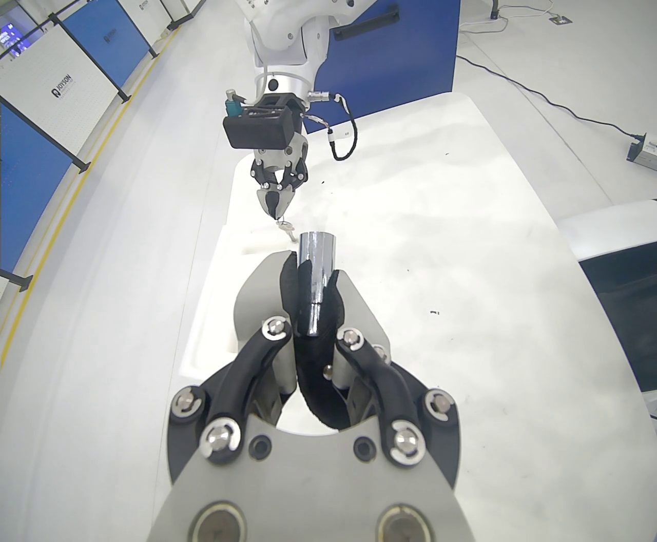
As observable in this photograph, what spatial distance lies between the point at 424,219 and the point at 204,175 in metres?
1.799

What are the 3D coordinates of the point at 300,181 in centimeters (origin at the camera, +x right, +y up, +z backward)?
(-2.0, 13.7, -35.6)

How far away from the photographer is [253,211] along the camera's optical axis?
0.567m

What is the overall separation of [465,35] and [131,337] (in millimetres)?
2997

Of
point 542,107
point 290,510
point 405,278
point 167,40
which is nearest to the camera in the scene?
point 290,510

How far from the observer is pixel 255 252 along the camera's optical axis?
1.549 feet

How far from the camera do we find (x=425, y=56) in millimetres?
540

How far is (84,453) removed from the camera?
1101mm

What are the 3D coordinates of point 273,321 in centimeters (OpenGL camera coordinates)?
(-1.5, -1.7, -9.2)

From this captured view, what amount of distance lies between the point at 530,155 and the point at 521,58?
35.32 inches

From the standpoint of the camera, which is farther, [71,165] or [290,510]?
[71,165]

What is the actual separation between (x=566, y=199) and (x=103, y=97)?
4.761 meters

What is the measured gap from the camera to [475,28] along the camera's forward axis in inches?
64.59

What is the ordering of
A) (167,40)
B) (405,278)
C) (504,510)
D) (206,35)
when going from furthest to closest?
(167,40)
(206,35)
(405,278)
(504,510)

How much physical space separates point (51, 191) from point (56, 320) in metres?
1.606

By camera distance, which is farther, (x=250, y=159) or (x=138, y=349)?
(x=138, y=349)

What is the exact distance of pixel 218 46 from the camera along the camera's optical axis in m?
3.001

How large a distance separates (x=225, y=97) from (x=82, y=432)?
275.2cm

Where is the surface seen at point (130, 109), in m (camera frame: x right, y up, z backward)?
(-2.406, 2.182, -3.028)

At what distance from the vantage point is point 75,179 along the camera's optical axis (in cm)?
254.7

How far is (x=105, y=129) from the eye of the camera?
2949 millimetres

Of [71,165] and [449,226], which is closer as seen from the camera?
[449,226]

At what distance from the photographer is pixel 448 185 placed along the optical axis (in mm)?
443
